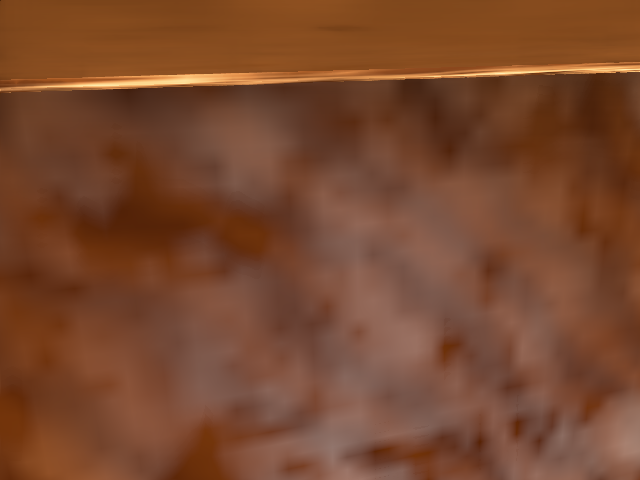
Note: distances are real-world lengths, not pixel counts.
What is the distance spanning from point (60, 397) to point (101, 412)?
0.044ft

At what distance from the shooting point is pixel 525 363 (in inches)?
8.23

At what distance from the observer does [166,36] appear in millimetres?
30

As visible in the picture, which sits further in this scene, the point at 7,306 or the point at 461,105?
the point at 461,105

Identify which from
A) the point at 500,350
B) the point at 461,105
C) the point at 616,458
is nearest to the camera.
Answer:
the point at 461,105

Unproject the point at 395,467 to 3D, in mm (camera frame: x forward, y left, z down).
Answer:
(206, -29, 88)

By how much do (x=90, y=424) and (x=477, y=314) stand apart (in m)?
0.138

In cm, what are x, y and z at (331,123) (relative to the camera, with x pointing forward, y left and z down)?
(16.6, -0.4, -3.6)

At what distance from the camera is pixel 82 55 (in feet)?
0.132

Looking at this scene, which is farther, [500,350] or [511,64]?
[500,350]

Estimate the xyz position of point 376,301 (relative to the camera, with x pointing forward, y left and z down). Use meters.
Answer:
(0.186, -0.020, 0.021)

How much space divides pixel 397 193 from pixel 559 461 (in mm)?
142

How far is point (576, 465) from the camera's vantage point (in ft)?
0.755

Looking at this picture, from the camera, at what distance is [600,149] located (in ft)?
0.635

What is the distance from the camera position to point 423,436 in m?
0.205

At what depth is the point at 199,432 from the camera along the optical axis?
18.1 cm

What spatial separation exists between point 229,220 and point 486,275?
9.5cm

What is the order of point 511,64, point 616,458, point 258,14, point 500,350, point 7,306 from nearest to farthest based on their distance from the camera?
point 258,14 → point 511,64 → point 7,306 → point 500,350 → point 616,458

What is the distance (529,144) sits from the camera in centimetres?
18.6

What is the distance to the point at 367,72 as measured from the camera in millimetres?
97

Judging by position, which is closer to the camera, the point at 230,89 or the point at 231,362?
the point at 230,89

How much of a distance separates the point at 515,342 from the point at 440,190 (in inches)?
2.76

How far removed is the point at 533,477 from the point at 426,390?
0.071 meters
